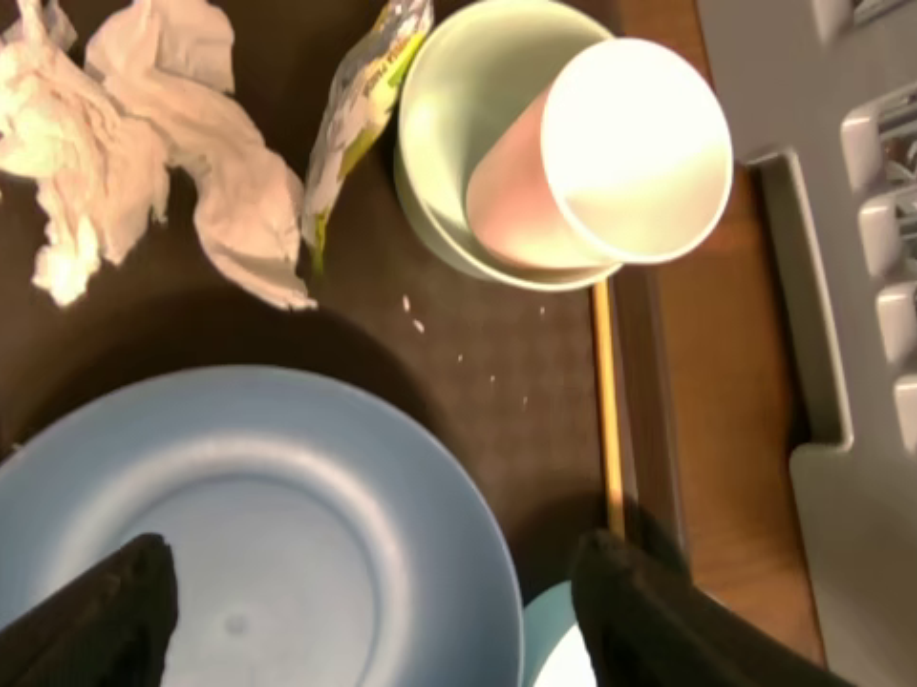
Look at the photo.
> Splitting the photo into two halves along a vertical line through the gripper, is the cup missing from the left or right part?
left
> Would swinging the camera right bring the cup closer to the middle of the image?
yes
